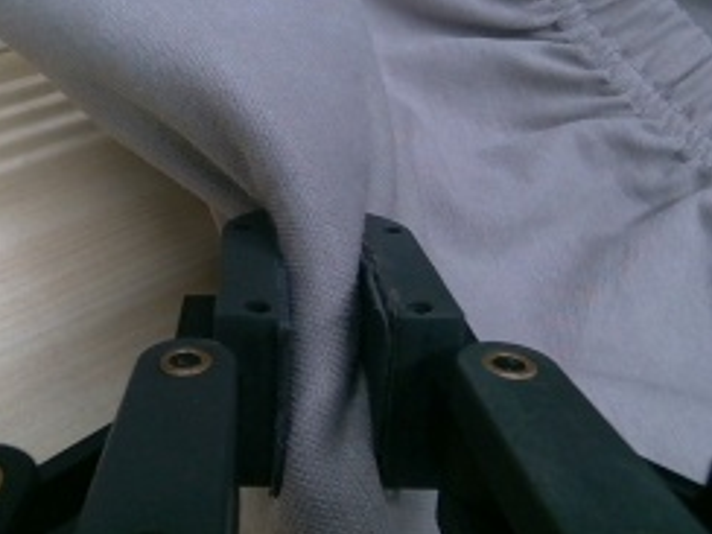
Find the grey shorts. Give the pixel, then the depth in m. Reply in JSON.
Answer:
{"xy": [576, 179], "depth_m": 0.180}

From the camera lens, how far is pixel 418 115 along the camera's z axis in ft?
0.60

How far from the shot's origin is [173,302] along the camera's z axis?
168mm

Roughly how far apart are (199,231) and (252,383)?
0.358 ft

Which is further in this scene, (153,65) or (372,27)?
(372,27)

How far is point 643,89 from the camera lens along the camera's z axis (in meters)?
0.19

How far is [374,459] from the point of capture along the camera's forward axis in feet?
0.29

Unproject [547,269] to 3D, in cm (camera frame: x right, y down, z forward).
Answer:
(4.8, 0.0, 17.0)

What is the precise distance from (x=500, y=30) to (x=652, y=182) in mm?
59

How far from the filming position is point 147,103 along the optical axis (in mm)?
94

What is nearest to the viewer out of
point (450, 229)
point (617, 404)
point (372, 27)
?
point (617, 404)

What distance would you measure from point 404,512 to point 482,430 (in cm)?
2.8

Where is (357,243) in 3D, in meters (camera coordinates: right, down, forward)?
(0.000, -0.004, 0.100)

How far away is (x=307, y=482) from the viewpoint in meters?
0.08

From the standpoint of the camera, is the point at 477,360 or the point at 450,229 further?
the point at 450,229

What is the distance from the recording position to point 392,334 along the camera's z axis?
0.264 ft

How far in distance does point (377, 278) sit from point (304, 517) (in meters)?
0.03

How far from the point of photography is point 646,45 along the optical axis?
0.19m
